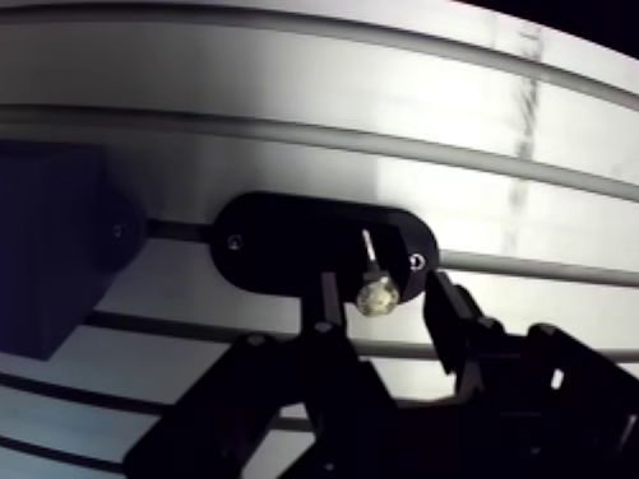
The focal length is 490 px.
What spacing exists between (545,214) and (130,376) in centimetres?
23.0

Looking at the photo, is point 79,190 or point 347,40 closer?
point 79,190

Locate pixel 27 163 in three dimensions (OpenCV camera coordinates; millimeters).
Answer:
(-95, -25, 139)

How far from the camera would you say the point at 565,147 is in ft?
0.735

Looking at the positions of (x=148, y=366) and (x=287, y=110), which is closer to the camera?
(x=287, y=110)

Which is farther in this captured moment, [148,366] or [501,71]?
[148,366]

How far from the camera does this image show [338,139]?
0.725 ft

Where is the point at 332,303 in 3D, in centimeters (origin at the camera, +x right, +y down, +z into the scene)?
(0.4, 2.0, 15.3)

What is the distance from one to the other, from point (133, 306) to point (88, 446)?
0.101 metres

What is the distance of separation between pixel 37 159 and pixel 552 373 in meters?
0.174

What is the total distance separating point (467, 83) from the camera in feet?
0.699

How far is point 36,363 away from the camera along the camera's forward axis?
23.1 cm

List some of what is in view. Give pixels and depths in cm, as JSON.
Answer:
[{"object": "black oval plate", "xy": [271, 235], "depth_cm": 21.2}, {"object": "dark blue block", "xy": [15, 217], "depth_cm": 14.2}, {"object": "slotted aluminium table", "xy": [602, 167], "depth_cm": 22.8}]

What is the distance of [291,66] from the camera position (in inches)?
8.10

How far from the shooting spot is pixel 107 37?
7.67 inches

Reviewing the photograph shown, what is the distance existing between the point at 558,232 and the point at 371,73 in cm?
12.6

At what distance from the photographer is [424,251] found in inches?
8.64

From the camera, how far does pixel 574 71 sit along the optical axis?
215 millimetres
